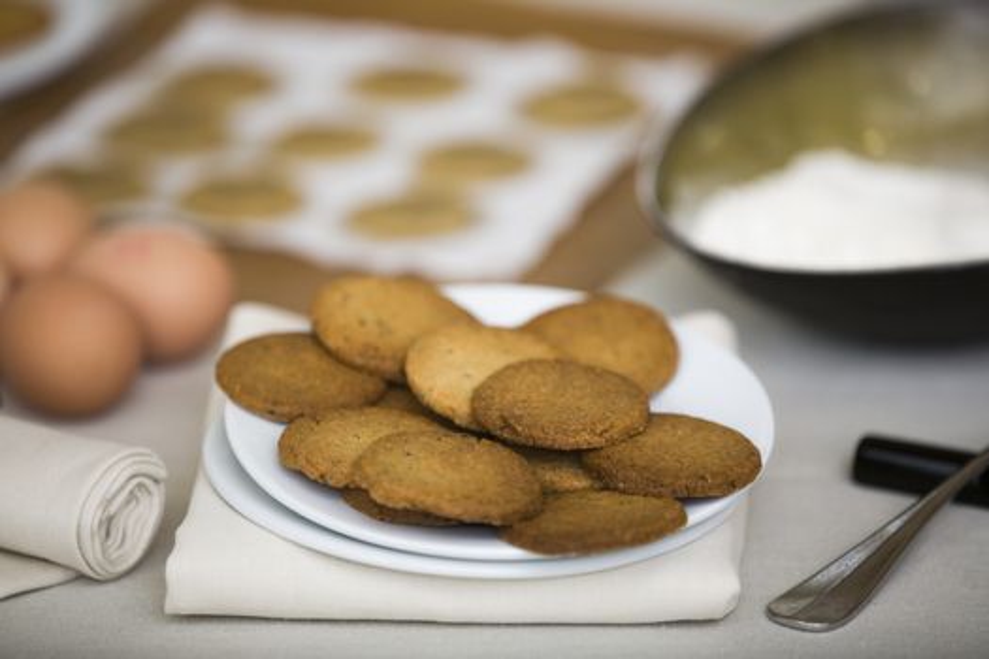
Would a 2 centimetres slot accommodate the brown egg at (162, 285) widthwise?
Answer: no
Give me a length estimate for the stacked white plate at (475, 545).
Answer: 16.7 centimetres
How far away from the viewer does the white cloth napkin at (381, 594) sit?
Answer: 63.8 centimetres
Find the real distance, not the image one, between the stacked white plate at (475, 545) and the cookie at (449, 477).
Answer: 2.1 centimetres
